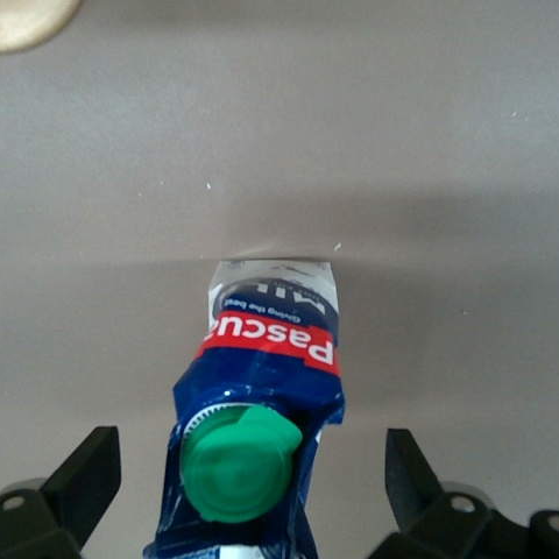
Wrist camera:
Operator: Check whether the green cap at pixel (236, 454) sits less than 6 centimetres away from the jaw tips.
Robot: yep
